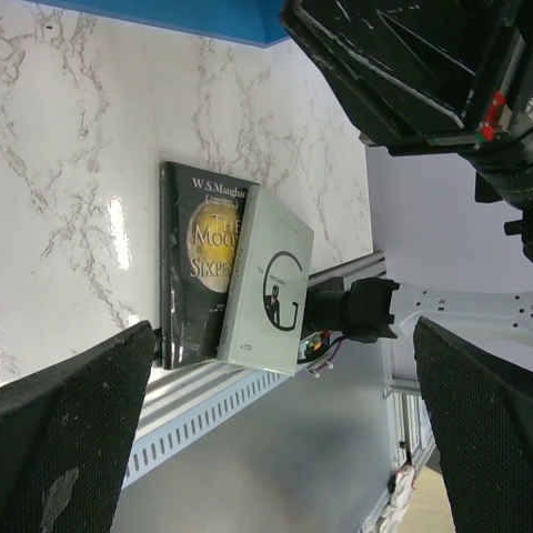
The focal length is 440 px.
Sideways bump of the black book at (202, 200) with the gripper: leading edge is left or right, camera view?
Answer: Left.
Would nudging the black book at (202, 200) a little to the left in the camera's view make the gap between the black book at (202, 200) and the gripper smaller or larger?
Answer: Larger.
